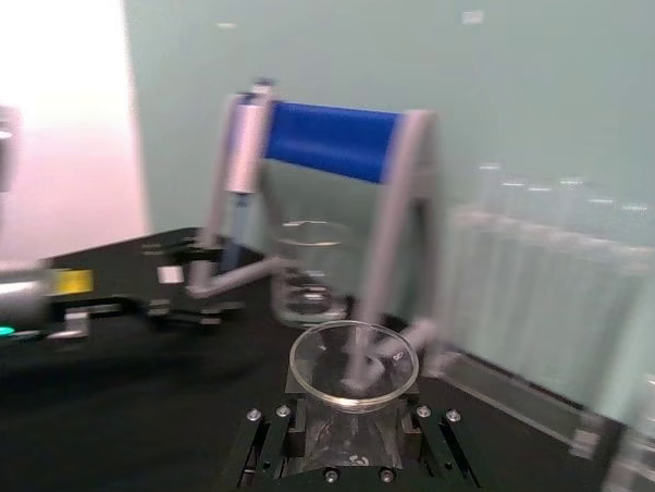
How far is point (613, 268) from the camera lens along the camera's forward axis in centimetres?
37.4

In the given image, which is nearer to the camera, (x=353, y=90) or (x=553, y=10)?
(x=553, y=10)

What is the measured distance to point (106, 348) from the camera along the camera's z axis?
48.6cm

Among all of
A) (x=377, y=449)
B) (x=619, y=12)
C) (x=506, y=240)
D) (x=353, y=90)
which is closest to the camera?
(x=377, y=449)

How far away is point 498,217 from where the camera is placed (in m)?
0.390

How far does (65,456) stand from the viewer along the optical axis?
0.349 m

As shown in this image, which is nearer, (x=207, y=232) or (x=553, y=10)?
(x=553, y=10)

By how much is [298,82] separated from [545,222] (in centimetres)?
39.0

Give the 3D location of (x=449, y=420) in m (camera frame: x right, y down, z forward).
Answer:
(0.040, 0.057, 0.138)

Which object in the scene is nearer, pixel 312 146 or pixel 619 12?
pixel 619 12

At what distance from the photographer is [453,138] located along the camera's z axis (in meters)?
0.458

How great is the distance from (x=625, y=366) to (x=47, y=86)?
1038 mm

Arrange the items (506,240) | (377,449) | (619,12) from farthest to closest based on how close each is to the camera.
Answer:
(506,240), (619,12), (377,449)

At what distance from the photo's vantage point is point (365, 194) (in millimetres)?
573

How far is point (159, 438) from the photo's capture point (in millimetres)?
370

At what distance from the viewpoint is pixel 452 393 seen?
1.427ft

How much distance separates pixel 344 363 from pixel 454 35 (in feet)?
1.270

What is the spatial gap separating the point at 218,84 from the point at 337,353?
26.60 inches

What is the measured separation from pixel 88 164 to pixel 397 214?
0.821m

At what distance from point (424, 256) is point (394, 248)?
86 mm

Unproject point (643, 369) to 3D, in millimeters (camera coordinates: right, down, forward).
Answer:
(287, 112, 383)

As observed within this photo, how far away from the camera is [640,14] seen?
12.77 inches

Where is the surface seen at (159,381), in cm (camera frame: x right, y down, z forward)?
(-17.2, 13.9, 43.9)
